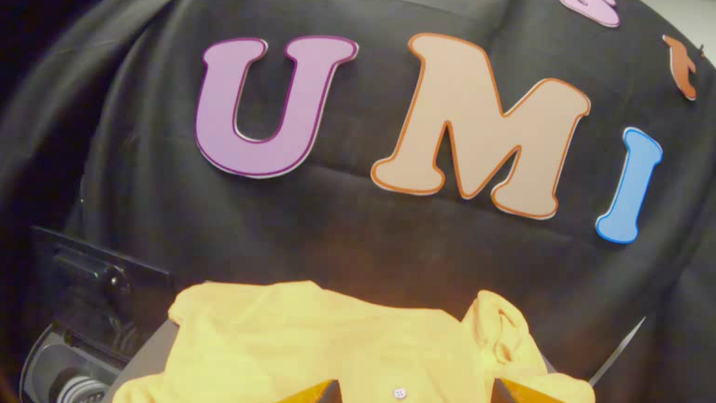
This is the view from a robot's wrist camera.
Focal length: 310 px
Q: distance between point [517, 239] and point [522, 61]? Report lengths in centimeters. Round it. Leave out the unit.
38
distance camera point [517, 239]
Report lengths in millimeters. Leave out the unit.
494
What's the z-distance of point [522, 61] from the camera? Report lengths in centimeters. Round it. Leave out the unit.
42
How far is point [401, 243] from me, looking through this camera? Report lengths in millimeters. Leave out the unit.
523
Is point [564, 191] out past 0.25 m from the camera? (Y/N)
Y
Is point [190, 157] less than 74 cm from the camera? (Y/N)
Y
